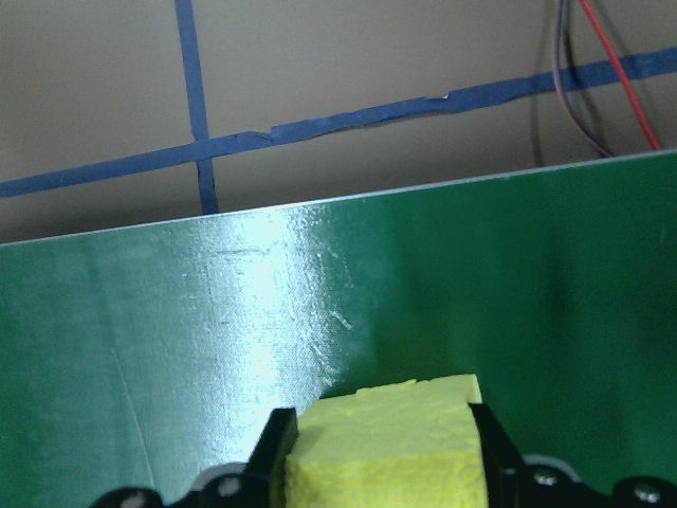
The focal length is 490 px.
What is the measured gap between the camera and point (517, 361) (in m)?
0.176

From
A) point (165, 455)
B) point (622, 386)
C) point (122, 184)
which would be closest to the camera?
point (622, 386)

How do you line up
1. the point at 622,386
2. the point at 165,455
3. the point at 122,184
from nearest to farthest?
the point at 622,386 < the point at 165,455 < the point at 122,184

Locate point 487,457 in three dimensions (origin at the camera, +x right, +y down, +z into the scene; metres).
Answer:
(0.038, 0.054, 0.129)

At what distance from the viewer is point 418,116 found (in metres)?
0.228

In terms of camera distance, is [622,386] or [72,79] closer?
[622,386]

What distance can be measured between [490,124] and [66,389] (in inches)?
8.84

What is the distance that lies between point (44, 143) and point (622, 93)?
31.1 centimetres

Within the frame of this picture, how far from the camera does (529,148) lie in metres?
0.216

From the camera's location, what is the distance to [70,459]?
222 mm

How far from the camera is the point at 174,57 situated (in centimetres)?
26.4

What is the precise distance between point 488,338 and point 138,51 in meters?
0.238

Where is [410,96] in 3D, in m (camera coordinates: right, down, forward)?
(0.032, -0.073, 0.228)

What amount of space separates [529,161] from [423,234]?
7.4 centimetres

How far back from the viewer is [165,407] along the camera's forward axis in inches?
8.22

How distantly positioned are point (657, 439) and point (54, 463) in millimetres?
251

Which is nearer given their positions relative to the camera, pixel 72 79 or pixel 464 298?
pixel 464 298

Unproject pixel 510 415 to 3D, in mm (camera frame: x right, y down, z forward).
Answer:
(61, 59, 178)

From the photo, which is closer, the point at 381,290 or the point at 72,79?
the point at 381,290

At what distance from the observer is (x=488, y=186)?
170 millimetres

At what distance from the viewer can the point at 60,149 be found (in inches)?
11.51

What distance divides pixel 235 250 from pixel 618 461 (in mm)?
160

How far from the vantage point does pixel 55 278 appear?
8.37 inches
